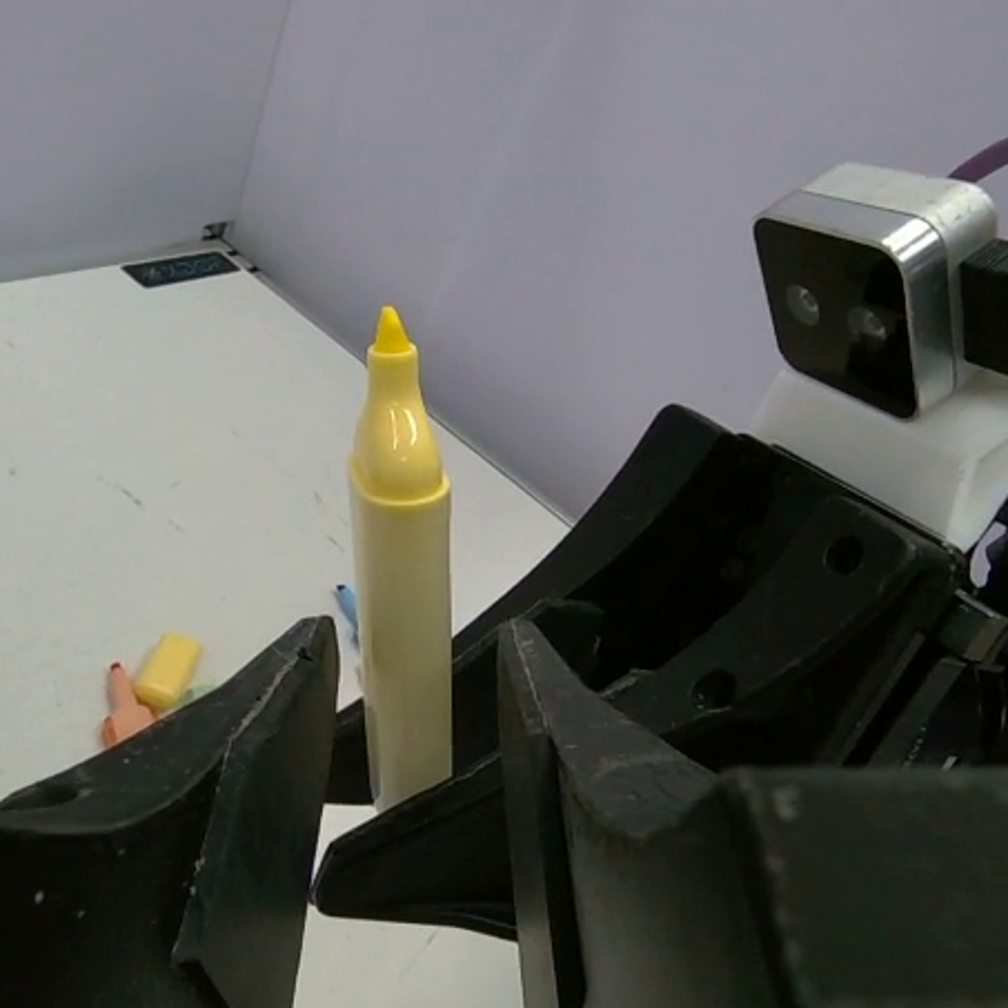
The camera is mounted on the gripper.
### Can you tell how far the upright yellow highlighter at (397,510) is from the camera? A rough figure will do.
About 13 centimeters

